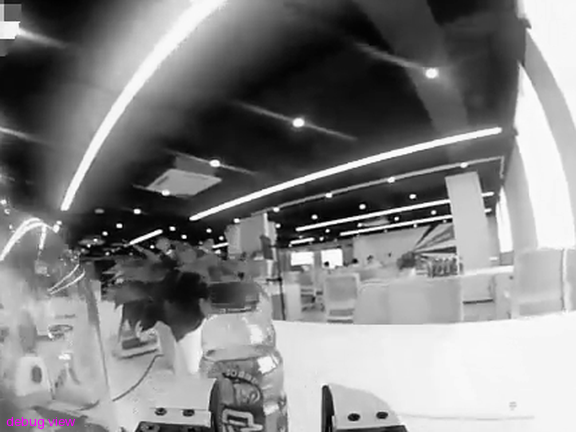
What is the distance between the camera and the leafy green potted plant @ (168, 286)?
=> ~55 centimetres.
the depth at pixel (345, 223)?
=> ~519 centimetres.
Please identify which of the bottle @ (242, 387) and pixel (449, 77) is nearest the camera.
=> The bottle @ (242, 387).
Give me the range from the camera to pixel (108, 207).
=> ~441 centimetres.
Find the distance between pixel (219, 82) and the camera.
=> ~258 centimetres.
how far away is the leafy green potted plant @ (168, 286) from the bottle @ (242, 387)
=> ~43 centimetres.
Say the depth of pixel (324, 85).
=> ~276 centimetres.
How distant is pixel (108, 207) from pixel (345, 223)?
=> ~439 centimetres.
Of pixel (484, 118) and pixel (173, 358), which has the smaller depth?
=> Pixel (173, 358).
